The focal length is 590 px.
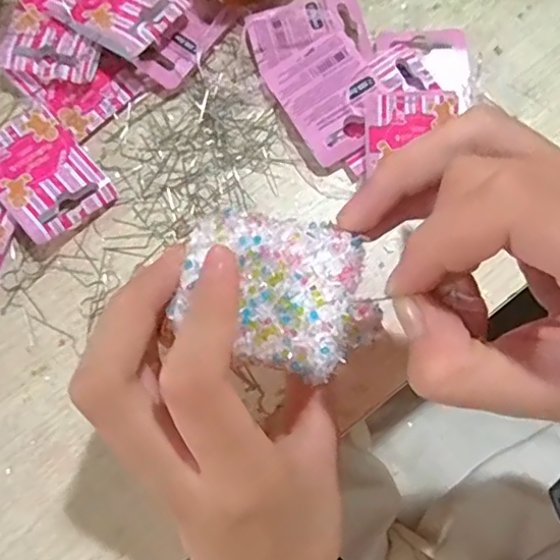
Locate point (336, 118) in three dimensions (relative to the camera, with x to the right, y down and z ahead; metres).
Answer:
(0.027, -0.077, 0.288)

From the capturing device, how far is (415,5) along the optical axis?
1.060 feet

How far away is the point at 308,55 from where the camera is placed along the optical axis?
29.7 cm

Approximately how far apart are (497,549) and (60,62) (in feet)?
1.217

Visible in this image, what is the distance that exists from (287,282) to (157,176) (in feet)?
0.430

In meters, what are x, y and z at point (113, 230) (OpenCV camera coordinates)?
(-0.079, -0.023, 0.277)

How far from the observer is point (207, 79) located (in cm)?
30.0

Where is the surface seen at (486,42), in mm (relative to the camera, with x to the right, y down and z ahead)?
(107, -123, 317)

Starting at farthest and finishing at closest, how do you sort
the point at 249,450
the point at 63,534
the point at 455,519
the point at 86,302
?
the point at 455,519
the point at 86,302
the point at 63,534
the point at 249,450

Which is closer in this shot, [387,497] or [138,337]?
[138,337]

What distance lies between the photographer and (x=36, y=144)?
276mm

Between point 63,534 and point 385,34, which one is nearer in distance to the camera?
point 63,534

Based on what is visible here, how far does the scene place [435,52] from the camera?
31.1 cm

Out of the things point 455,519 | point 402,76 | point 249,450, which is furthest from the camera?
point 455,519

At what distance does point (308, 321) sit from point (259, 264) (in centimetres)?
2.5

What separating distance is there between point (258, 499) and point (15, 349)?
0.477 ft

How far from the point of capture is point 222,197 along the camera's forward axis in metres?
0.285

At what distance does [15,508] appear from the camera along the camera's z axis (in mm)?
240

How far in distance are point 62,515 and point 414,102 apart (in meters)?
0.244

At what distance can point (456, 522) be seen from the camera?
364mm

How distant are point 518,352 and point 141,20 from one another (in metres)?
0.228

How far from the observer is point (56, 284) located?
268 millimetres
